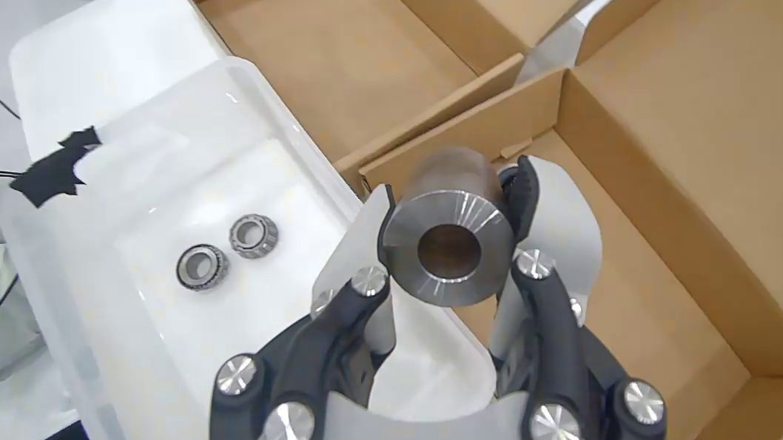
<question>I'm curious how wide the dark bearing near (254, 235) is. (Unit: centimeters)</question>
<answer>3.9 cm</answer>
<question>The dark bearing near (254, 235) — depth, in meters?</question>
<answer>0.302 m</answer>
